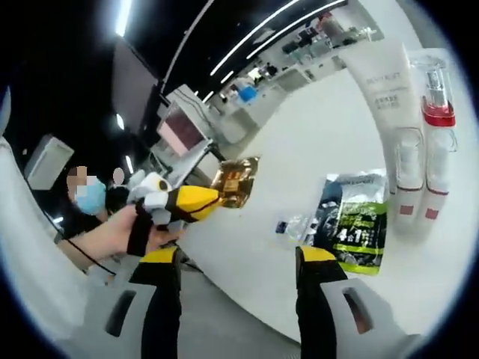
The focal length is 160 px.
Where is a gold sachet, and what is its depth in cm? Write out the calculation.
Location: (233, 181)
Edges: (226, 206), (239, 160)
Size in the image = √((239 − 226)² + (206 − 160)²) = 48 px
Actual size ≈ 5.2 cm
Depth = focal length × actual size / size in the image = 160 × 5.2 / 48 = 17.3 cm
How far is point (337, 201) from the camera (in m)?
0.205
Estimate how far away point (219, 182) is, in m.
0.183
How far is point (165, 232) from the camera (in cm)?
22.1
